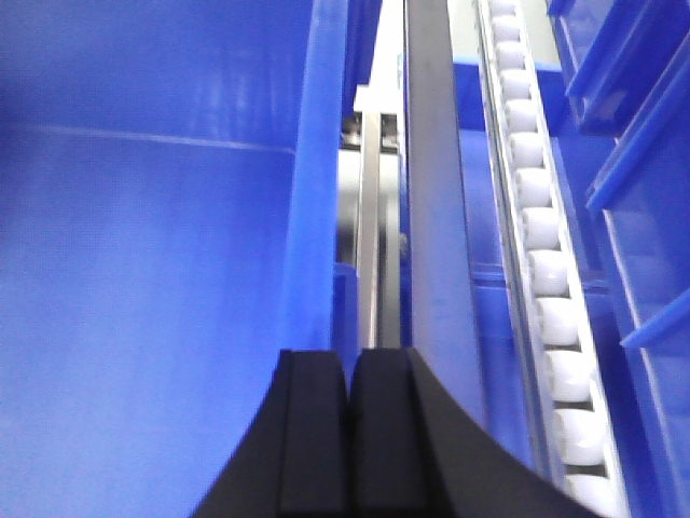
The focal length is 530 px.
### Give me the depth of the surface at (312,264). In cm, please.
~17.8cm.

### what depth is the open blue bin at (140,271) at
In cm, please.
~32.3cm.

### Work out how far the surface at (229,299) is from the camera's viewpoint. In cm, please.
~31.7cm.

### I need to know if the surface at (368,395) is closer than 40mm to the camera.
No.

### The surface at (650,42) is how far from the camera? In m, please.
~0.363m.

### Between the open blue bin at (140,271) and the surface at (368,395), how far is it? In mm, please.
~257mm.

